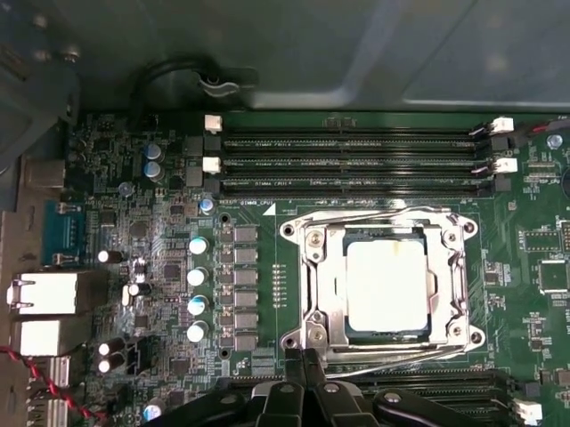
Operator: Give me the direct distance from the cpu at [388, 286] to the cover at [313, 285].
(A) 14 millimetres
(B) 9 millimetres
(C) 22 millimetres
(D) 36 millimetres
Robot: (D)
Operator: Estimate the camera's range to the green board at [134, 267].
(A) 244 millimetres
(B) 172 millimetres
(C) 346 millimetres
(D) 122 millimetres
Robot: (B)
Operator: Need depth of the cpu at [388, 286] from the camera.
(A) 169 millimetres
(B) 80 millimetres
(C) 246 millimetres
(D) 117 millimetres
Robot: (A)
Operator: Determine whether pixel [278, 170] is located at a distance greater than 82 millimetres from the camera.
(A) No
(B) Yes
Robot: (B)
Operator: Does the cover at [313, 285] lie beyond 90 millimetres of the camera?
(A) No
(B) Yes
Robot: (B)
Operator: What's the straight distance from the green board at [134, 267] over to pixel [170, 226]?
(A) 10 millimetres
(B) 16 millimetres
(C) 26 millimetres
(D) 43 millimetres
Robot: (C)
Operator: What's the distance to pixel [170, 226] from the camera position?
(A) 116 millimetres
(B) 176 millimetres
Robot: (B)
